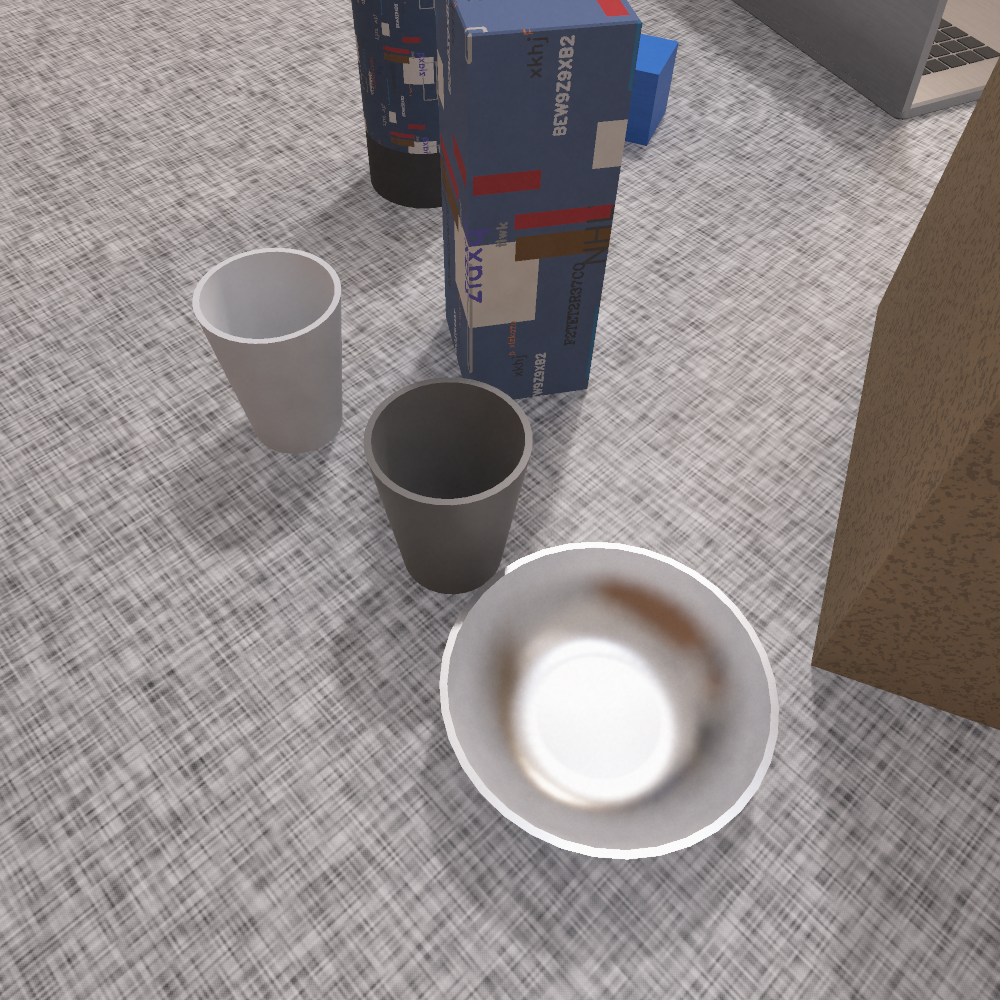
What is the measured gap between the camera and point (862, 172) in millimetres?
615

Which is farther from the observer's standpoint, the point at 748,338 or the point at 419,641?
the point at 748,338

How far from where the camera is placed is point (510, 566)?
14.24 inches

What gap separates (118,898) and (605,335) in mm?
371

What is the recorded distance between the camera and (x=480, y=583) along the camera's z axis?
0.396 m

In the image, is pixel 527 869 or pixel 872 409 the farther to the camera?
pixel 872 409

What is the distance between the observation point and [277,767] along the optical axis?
34.6 cm

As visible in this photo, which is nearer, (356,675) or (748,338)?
(356,675)

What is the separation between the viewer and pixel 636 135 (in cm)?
62.5

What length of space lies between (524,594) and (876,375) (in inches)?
9.17

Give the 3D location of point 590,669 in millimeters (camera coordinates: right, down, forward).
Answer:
(39, 74, 371)

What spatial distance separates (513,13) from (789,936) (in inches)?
14.10

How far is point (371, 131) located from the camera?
0.549 metres

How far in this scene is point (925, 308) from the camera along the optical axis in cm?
38.4

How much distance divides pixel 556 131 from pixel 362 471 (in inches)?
7.42

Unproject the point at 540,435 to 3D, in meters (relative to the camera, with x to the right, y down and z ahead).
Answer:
(0.022, -0.035, 0.456)

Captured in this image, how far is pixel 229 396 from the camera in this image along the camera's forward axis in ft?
1.535
